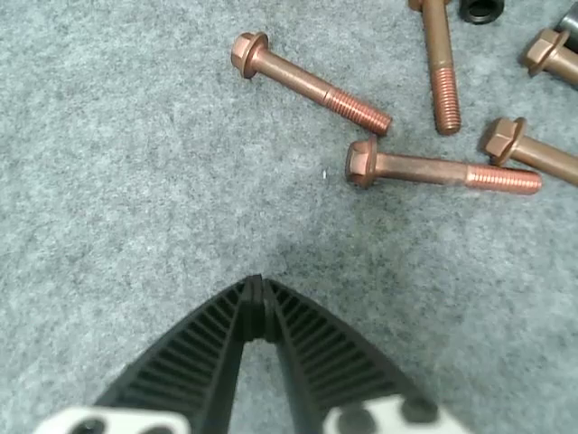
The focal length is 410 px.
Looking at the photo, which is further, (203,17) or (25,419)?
(203,17)

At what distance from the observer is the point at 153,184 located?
0.175 meters

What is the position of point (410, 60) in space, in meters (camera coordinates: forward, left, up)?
(0.186, -0.056, 0.071)

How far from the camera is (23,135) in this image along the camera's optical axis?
0.606 ft

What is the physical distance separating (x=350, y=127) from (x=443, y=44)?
5.3 centimetres

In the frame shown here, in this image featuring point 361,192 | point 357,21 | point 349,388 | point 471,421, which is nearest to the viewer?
point 349,388

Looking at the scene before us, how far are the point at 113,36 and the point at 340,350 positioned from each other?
0.610 feet

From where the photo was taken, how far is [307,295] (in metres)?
0.159

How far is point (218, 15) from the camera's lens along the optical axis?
0.655ft

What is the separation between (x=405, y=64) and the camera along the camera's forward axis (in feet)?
0.609

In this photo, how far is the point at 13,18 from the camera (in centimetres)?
20.6

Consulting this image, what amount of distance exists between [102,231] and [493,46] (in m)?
0.190

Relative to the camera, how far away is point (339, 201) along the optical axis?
0.553 feet

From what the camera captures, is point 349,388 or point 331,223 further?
point 331,223

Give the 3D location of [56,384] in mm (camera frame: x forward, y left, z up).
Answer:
(152, 86, -63)

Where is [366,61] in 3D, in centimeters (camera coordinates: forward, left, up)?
(18.7, -3.6, 7.1)

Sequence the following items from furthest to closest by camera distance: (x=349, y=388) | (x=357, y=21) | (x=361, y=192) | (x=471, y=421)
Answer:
(x=357, y=21)
(x=361, y=192)
(x=471, y=421)
(x=349, y=388)

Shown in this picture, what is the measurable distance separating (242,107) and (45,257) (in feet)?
0.340

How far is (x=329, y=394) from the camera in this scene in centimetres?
8.0

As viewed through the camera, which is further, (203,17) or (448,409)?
(203,17)

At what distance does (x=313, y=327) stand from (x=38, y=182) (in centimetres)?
14.3

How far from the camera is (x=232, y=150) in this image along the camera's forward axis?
0.177m

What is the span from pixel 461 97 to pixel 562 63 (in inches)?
1.58
